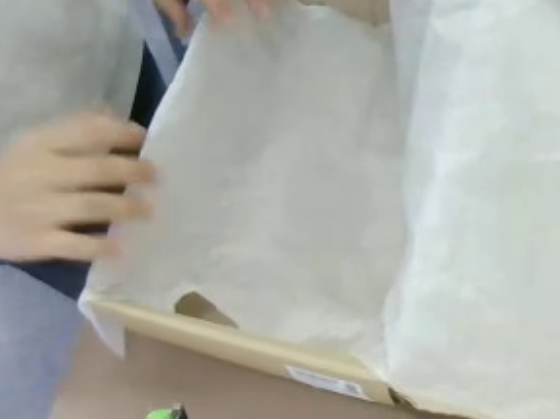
Q: How far apart are the surface at (x=104, y=219) and the surface at (x=309, y=390) in real space, point to point? (in inches)
A: 8.1 inches
Q: How far apart are the surface at (x=278, y=59) and the surface at (x=457, y=258) in real space, point to point? (in inches)
A: 11.5 inches
Q: How far apart are the surface at (x=104, y=39) and the surface at (x=523, y=412) in real space, point to point? (in inches)
A: 19.2 inches
